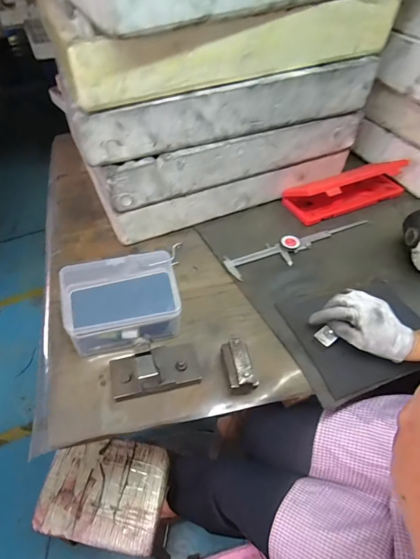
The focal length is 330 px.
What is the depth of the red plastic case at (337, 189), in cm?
73.8
